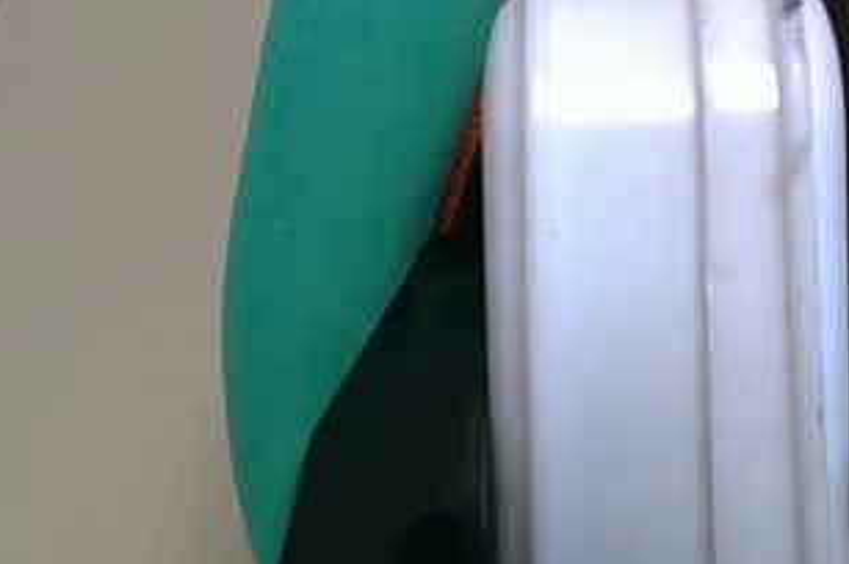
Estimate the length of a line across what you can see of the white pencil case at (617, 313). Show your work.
Actual size ≈ 2.7 cm
Edge pixels: (489, 317), (848, 307)
Apparent size = √((848 - 489)² + (317 - 307)²) = 359 px
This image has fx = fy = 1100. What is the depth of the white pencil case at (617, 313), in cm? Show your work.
Distance = focal length · actual size / apparent size = 1100 · 2.7 / 359 = 8.3 cm
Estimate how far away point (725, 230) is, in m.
0.083
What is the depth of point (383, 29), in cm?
10.2
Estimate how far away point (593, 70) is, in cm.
8.5
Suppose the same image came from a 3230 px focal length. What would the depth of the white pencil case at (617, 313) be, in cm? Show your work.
Distance = focal length · actual size / apparent size = 3230 · 2.7 / 359 = 24.3 cm
